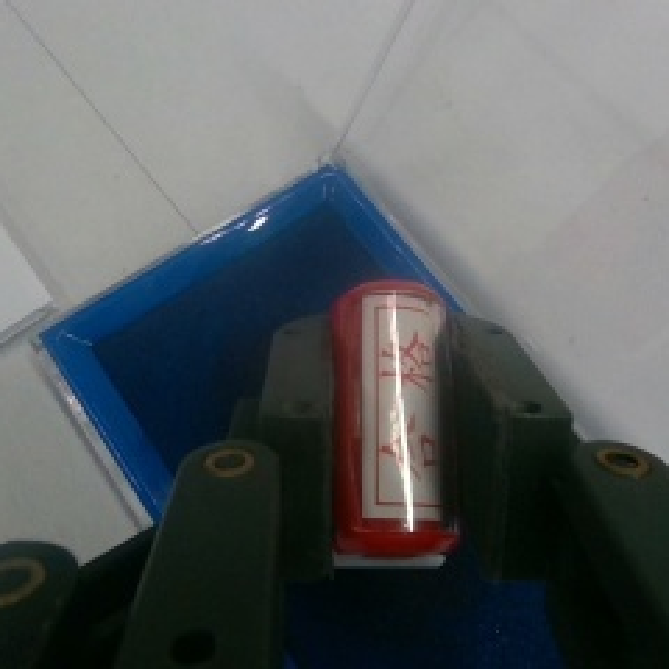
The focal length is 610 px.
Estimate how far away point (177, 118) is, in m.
0.176
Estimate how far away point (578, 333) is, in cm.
16.2
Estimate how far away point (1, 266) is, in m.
0.152
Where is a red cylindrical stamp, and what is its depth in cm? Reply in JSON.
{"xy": [394, 466], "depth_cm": 8.9}
